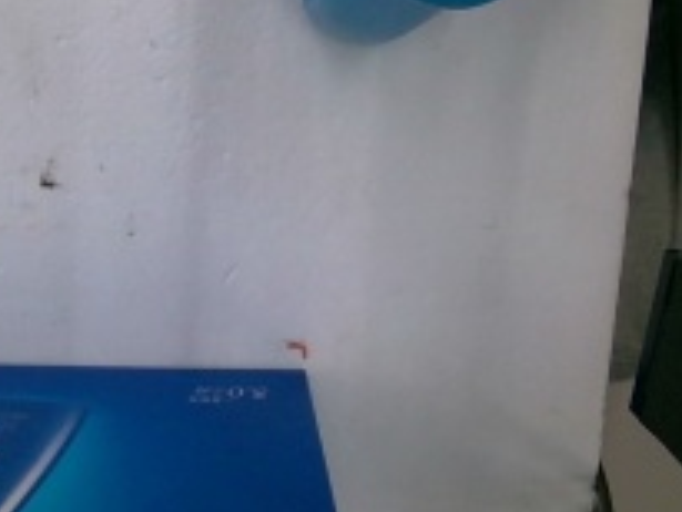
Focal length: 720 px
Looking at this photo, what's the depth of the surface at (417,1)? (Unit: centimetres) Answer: 18.1
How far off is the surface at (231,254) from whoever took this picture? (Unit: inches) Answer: 12.7
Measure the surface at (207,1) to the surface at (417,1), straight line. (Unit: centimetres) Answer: 14.6
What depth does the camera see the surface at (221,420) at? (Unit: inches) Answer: 11.0
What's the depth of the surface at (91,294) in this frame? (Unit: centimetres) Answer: 31.7
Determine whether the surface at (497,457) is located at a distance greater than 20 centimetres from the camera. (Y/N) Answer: Y
